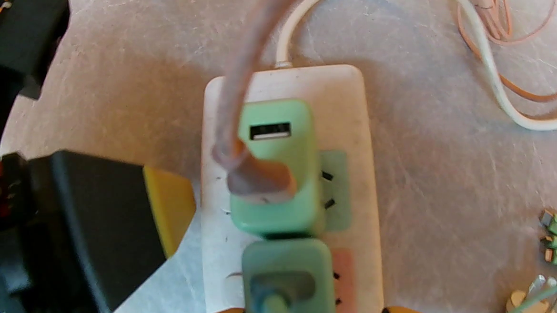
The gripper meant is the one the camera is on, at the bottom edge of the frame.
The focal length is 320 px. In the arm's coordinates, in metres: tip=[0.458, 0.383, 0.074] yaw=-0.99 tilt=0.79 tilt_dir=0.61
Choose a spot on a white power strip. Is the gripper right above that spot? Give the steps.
White power strip: pixel (333, 90)
Spot straight below the gripper: (312, 310)
Offset right in the image: about 0.010 m
Offset up in the image: about 0.090 m
Image right, in the arm's axes = (cos(yaw), sin(yaw)) = (cos(-0.99), sin(-0.99)) = (0.549, -0.836)
Image up, in the arm's axes = (-sin(yaw), cos(yaw)) = (0.836, 0.549)
Move = offset right * image right + offset up * image up = 0.010 * (0.549, -0.836) + 0.090 * (0.836, 0.549) = (0.081, 0.041) m
New position = tip + move = (0.458, 0.383) + (0.081, 0.041) = (0.539, 0.424) m
Length of the move = sqrt(0.081^2 + 0.041^2) = 0.091 m
Lined up (within 0.02 m)? 0.091 >= 0.02, so no
